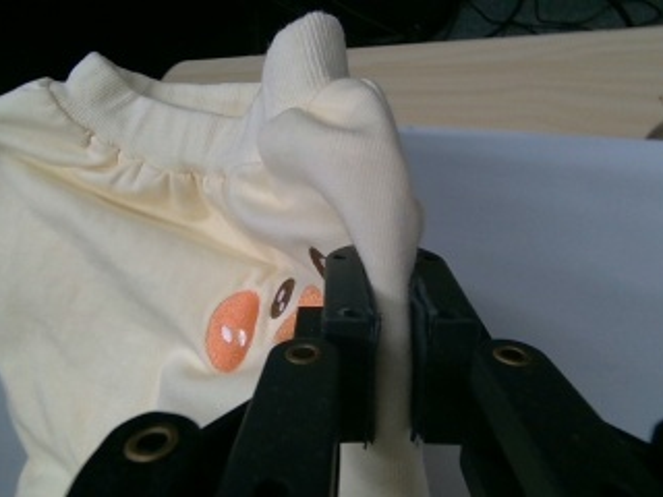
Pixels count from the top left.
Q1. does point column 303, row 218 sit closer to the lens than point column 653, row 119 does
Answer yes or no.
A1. yes

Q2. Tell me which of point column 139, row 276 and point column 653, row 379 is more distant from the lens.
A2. point column 139, row 276

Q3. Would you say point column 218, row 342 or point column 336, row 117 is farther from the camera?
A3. point column 218, row 342

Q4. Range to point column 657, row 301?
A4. 175 millimeters

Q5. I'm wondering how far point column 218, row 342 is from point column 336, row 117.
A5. 98 millimeters

